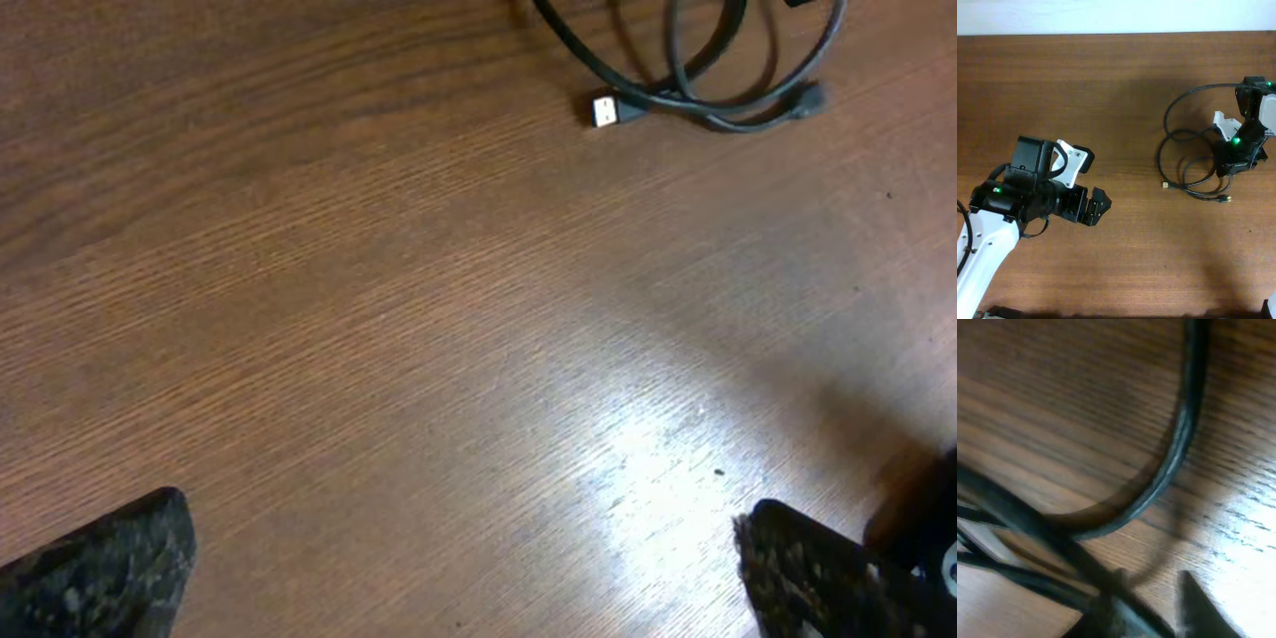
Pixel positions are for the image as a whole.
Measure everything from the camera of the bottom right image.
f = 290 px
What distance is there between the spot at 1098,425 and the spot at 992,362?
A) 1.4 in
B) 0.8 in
A) 1.4 in
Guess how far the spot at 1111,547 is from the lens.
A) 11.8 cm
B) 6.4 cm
A) 11.8 cm
